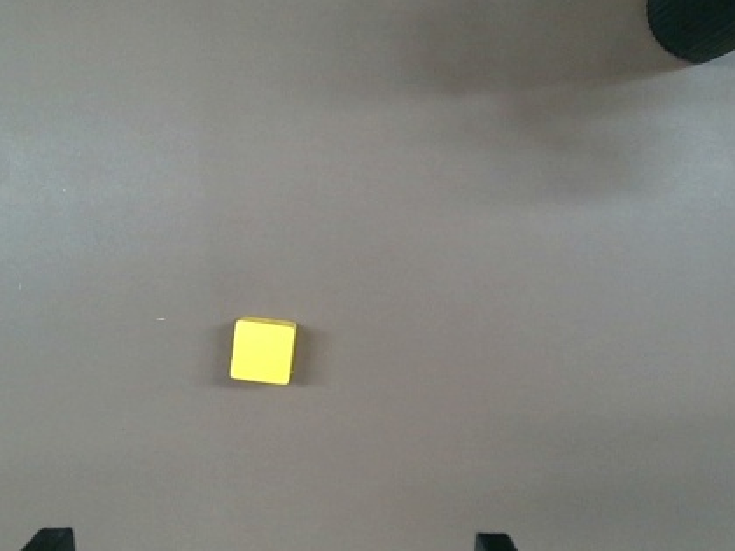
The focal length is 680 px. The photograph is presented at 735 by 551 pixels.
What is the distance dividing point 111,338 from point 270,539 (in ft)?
0.771

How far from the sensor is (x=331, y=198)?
0.608 meters

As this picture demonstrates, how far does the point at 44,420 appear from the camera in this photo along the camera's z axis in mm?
595

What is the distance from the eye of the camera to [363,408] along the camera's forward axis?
0.612 metres

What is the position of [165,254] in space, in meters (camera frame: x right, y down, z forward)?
(-0.182, -0.019, 0.600)

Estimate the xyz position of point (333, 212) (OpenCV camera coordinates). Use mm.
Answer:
(-31, -56, 608)

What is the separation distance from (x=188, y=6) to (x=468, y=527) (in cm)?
53.4

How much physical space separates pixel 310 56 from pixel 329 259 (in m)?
0.181

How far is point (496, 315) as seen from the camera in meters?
0.618

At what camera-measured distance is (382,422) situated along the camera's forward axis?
61.3 cm

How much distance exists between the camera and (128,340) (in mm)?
598

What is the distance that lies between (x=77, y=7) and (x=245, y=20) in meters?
0.150

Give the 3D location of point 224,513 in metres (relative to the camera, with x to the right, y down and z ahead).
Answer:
(-0.131, 0.219, 0.606)

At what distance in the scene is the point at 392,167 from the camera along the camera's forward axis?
0.611 meters

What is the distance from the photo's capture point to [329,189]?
0.608m

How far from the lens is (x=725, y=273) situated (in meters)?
0.631

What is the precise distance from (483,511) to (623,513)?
5.10 inches

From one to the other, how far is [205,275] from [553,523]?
15.41 inches
